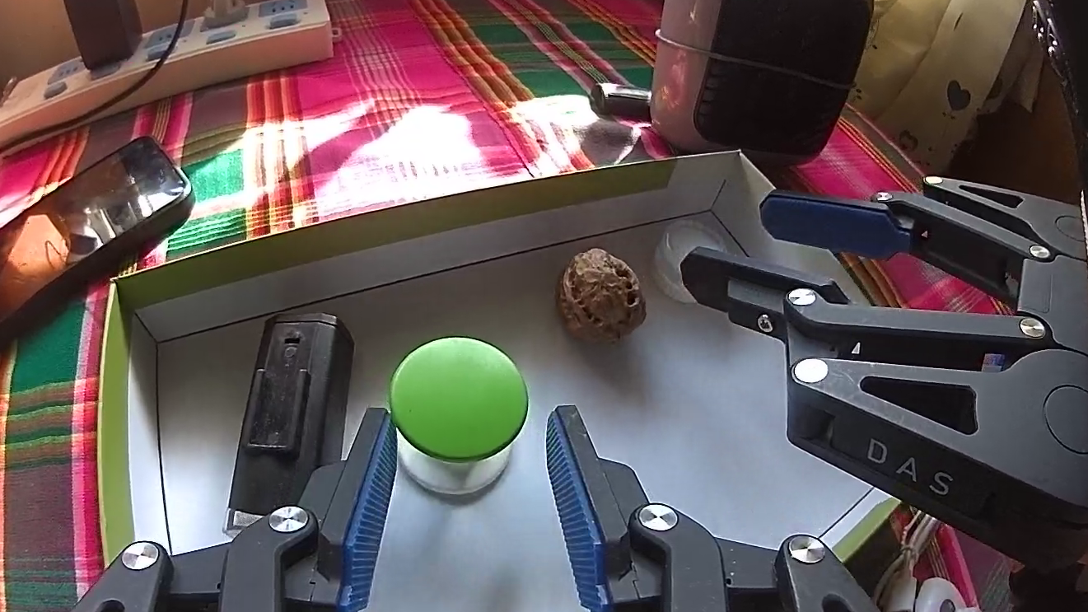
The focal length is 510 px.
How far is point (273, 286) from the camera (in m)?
0.154
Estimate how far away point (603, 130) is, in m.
0.247
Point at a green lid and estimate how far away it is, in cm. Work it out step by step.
Location: (458, 395)
Edges: (389, 399), (527, 399)
Size in pixels = 527 - 389 = 138 px
Physical size ~ 3.3 cm
Depth = focal length * physical size / size in pixels = 510 * 3.3 / 138 = 12.2 cm
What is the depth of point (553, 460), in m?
0.111
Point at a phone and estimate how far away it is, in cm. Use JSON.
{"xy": [114, 210], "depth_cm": 18.2}
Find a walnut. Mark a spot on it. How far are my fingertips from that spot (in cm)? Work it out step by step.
Where the fingertips would meet: pixel (468, 424), depth ~ 13.1 cm
Walnut: pixel (600, 299), depth ~ 15.0 cm
Ahead = object depth - fingertip depth = 15.0 - 13.1 = 1.9 cm
Right of the fingertips ~ 4.0 cm
Down from the fingertips ~ -3.3 cm
Straight-line distance = sqrt(ahead**2 + right**2 + down**2) = sqrt(1.9**2 + 4.0**2 + (-3.3)**2) = 5.5 cm
